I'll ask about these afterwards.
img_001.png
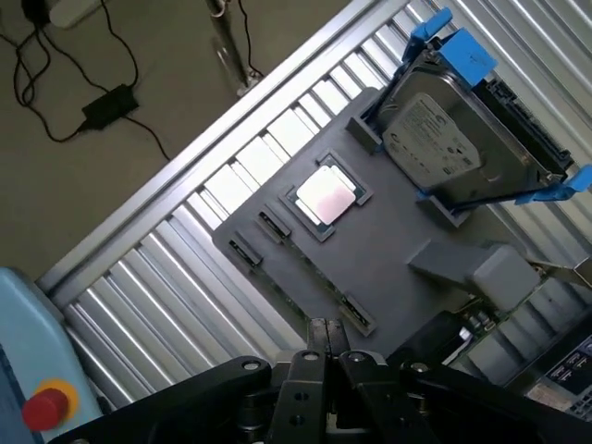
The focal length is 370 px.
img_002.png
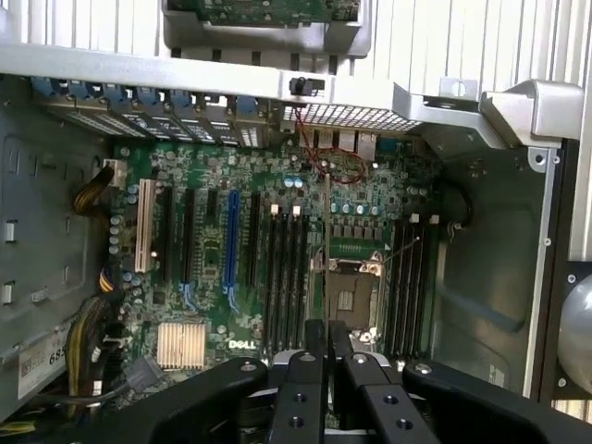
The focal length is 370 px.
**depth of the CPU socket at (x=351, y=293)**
around 363 mm

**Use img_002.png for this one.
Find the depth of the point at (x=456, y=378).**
around 96 mm

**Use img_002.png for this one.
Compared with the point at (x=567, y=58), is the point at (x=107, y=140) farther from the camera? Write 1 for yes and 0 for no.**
0

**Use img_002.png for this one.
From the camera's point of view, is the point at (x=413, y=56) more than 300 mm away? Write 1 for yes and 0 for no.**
1

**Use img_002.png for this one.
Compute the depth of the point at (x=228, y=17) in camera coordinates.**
around 328 mm

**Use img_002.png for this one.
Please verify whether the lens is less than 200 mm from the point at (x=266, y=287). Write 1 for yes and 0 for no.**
0

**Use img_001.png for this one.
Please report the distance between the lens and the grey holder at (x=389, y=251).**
around 335 mm

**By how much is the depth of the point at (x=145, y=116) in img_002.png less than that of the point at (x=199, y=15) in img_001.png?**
922 mm

